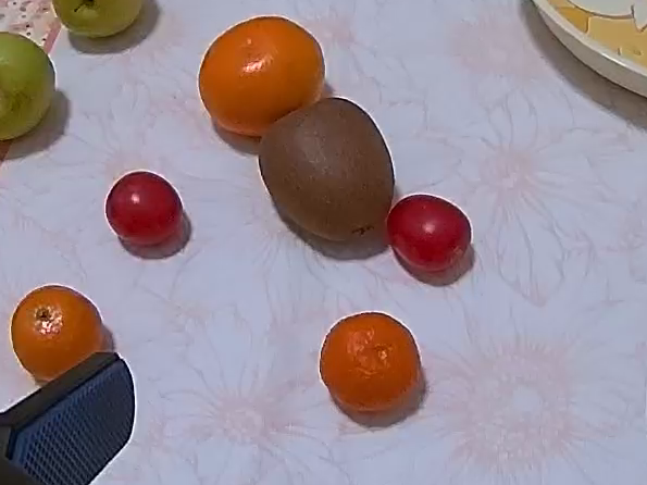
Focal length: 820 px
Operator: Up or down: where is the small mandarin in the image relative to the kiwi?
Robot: down
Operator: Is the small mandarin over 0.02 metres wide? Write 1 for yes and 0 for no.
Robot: 1
